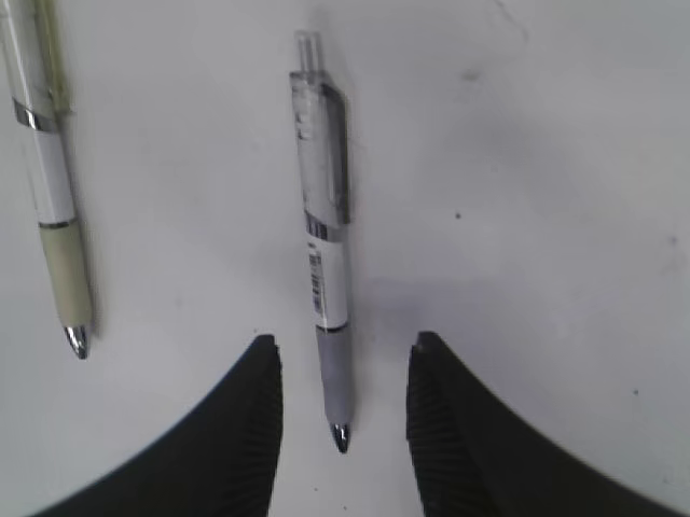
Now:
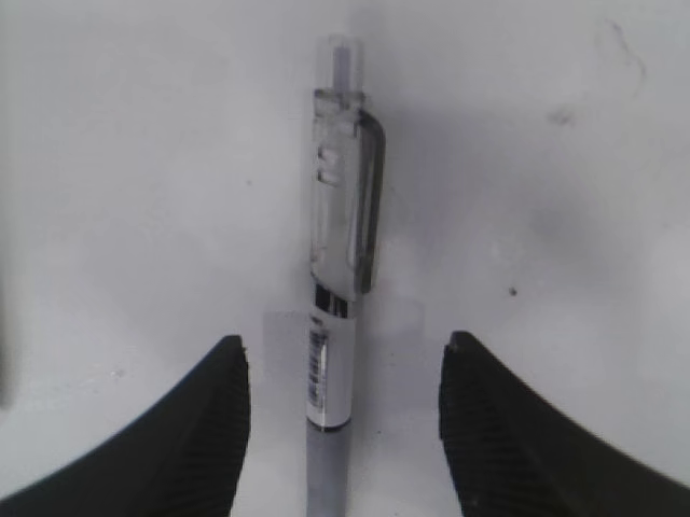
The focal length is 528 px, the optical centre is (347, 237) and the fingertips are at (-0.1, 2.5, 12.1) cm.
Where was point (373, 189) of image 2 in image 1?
[341, 142]
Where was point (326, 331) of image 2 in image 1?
[319, 252]
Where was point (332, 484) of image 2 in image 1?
[340, 370]
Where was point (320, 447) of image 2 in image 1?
[327, 344]
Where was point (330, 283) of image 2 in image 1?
[317, 215]
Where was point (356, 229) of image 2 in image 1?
[332, 176]
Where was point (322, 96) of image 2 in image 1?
[294, 76]
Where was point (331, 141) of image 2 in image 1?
[304, 109]
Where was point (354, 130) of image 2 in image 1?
[319, 99]
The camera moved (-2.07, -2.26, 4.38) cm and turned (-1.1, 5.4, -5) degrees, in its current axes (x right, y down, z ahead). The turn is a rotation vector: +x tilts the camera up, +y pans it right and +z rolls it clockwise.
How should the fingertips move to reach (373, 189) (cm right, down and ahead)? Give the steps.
Match in image 1: (341, 142)
Lens distortion: small
With the camera's turn undone = (341, 142) rotated by (1.1, -5.4, 5) degrees = (300, 129)
Parallax in x = 300 − 373 = -73 px
Pixels from centre = 300 − 347 = -47 px
Depth = (focal length × move right − pixels from centre × move ahead) / parallax = (528 × (-2.07) − (-47) × 4.38) / (-73) = (-1092.96 − (-205.86)) / (-73) = -887.1 / (-73) = 12.2 cm
Right of the camera = (x − centre x) × depth / focal length = (373 − 347) × 12.2 / 528 = 0.6 cm
Down from the camera = (y − centre y) × depth / focal length = (189 − 237) × 12.2 / 528 = -1.1 cm
From the fingertips = (right, down, depth) − fingertips = (0.6, -1.1, 12.2) − (-0.1, 2.5, 12.1) = (0.7, -3.6, 0.1) cm
Between the fingers? no
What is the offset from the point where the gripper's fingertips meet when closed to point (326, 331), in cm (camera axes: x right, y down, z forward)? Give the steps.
Match in image 1: (319, 252)
Lens distortion: small
With the camera's turn undone = (319, 252) rotated by (1.1, -5.4, 5) degrees = (268, 237)
Parallax in y = 237 − 331 = -94 px
Pixels from centre = 237 − 237 = 0 px
Depth = (focal length × move down − pixels from centre × move ahead) / parallax = (528 × (-2.26) − 0 × 4.38) / (-94) = (-1193.28 − 0) / (-94) = -1193.28 / (-94) = 12.7 cm
Right of the camera = (x − centre x) × depth / focal length = (326 − 347) × 12.7 / 528 = -0.5 cm
Down from the camera = (y − centre y) × depth / focal length = (331 − 237) × 12.7 / 528 = 2.3 cm
From the fingertips = (right, down, depth) − fingertips = (-0.5, 2.3, 12.7) − (-0.1, 2.5, 12.1) = (-0.4, -0.2, 0.6) cm
Between the fingers? maybe
